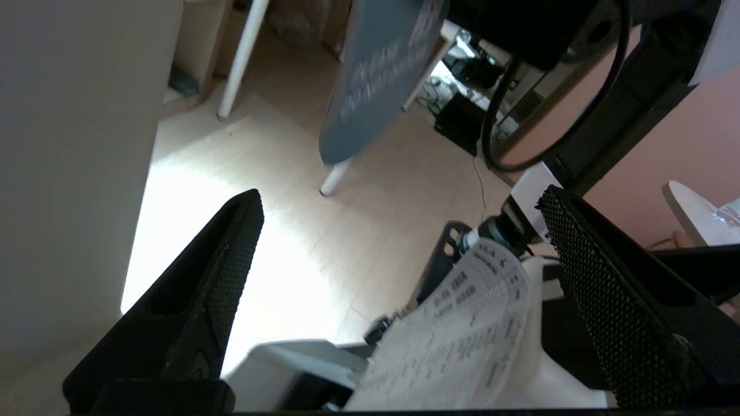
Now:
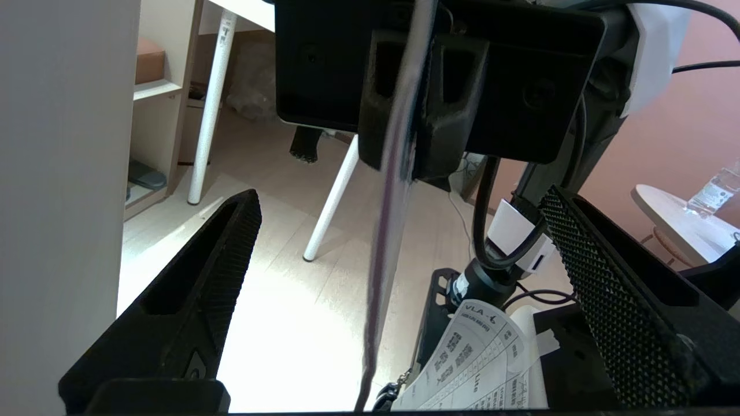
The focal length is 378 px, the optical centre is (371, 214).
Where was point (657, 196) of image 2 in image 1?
[688, 196]
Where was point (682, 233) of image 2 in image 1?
[704, 236]
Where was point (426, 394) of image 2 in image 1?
[421, 326]
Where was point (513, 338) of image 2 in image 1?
[519, 283]
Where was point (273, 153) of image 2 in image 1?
[306, 82]
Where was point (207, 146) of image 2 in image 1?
[244, 61]
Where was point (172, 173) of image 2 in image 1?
[206, 83]
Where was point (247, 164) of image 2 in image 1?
[280, 89]
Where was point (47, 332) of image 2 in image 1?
[82, 201]
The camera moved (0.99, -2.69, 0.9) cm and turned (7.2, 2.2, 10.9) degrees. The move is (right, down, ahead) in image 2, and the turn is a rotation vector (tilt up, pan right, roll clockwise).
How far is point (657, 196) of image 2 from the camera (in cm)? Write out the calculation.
Same point in image 1: (688, 196)
Lens distortion: small
Without the rotation = (688, 196) rotated by (-7.2, -2.2, -10.9) degrees = (658, 187)
Parallax in y = 187 - 196 = -9 px, too small to triangulate
Depth ≈ 110.3 cm
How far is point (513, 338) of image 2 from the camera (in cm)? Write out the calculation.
Same point in image 1: (519, 283)
Lens distortion: small
Without the rotation = (519, 283) rotated by (-7.2, -2.2, -10.9) degrees = (521, 303)
Parallax in y = 303 - 338 = -35 px
Pixels from centre = 303 - 214 = 89 px
Depth = (focal length * move down - pixels from centre * move ahead) / parallax = (378 * (-2.69) - 89 * 0.9) / (-35) = (-1016.82 - 80.1) / (-35) = -1096.92 / (-35) = 31.3 cm
